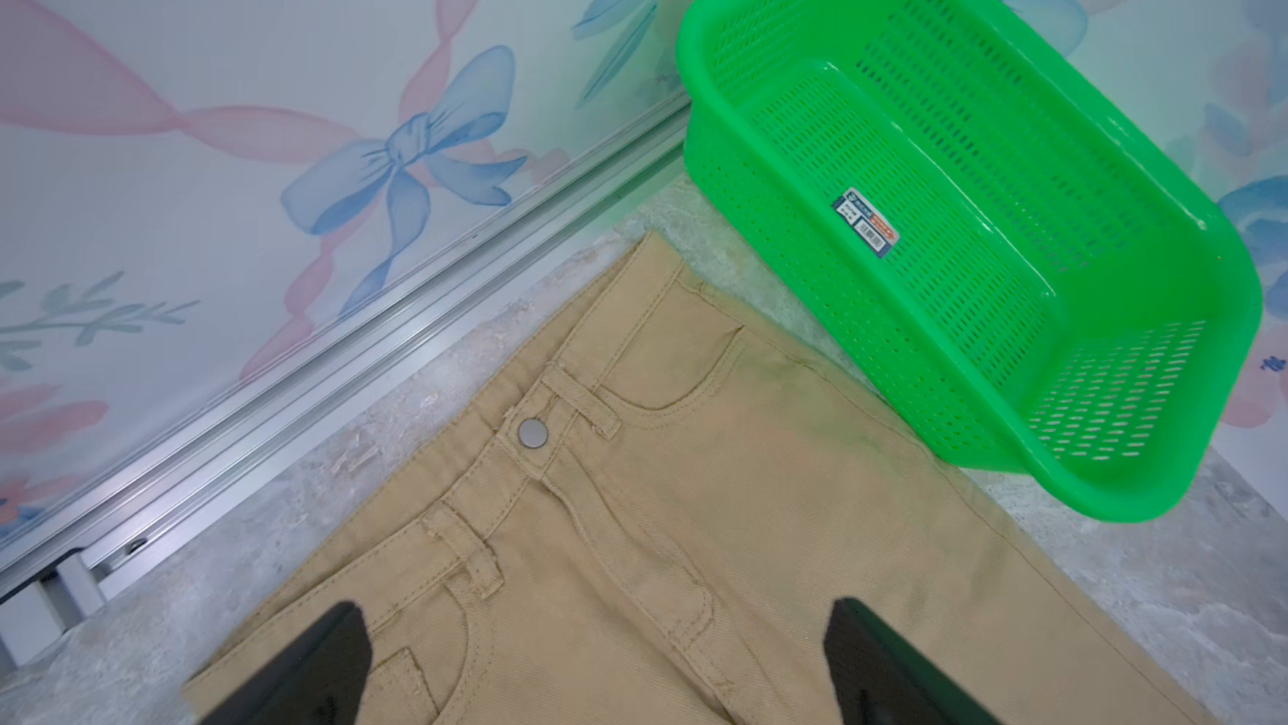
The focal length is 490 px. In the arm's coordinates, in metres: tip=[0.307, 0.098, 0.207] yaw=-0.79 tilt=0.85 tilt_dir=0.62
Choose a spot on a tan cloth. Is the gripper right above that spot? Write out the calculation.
Tan cloth: at (596, 589)
Spot straight below the gripper: (536, 567)
Error right in the picture ~ 0.034 m
Error up in the picture ~ -0.011 m
Picture right, in the arm's axes = (cos(yaw), sin(yaw)) = (cos(-0.79), sin(-0.79)) = (0.704, -0.710)
Picture up, in the arm's axes = (-sin(yaw), cos(yaw)) = (0.710, 0.704)
Move = error right * picture right + error up * picture up = 0.034 * (0.704, -0.710) + (-0.011) * (0.710, 0.704) = (0.016, -0.032) m
Goal = tip + move = (0.307, 0.098) + (0.016, -0.032) = (0.323, 0.066) m
Length of the move = sqrt(0.016**2 + (-0.032)**2) = 0.036 m
Lined up (within 0.02 m)? 0.036 >= 0.02, so no
